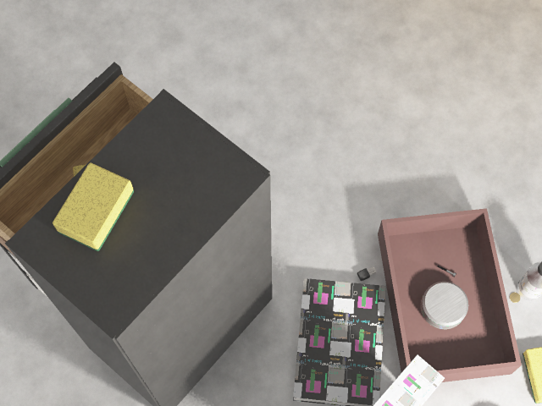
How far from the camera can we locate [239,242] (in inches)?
51.18

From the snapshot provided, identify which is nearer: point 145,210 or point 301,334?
point 145,210

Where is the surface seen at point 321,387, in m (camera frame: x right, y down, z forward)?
(0.090, 0.331, 1.645)

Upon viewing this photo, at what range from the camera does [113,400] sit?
65.79 inches

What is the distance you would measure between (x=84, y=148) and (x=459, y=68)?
914 millimetres

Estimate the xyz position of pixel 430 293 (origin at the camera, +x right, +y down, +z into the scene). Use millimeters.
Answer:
(296, 169, 1705)

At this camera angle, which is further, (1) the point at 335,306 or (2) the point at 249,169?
(1) the point at 335,306

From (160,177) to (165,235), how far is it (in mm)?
83

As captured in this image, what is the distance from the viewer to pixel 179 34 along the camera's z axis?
1967 mm

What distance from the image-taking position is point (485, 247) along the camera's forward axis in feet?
5.705

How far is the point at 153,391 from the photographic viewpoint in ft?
4.769

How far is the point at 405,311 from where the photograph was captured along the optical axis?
1728mm

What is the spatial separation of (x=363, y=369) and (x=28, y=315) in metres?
0.634

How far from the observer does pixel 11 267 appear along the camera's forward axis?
1.769 m

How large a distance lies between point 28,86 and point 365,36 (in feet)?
2.354

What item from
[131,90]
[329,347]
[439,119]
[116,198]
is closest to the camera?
[116,198]

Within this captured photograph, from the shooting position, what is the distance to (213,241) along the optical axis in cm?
119.8
